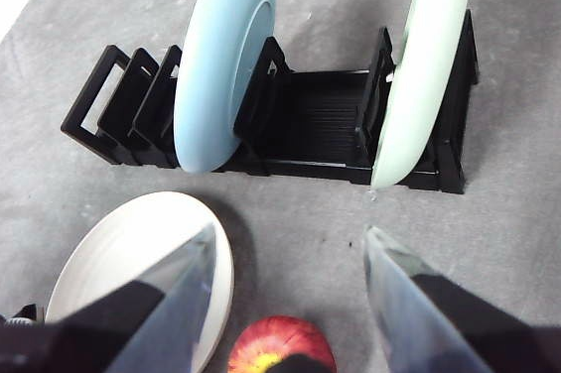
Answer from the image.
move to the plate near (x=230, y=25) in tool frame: 1.6 in to the left; 1.7 in up; 7.9 in forward
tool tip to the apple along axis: 4.4 in
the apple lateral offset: 0.4 in to the left
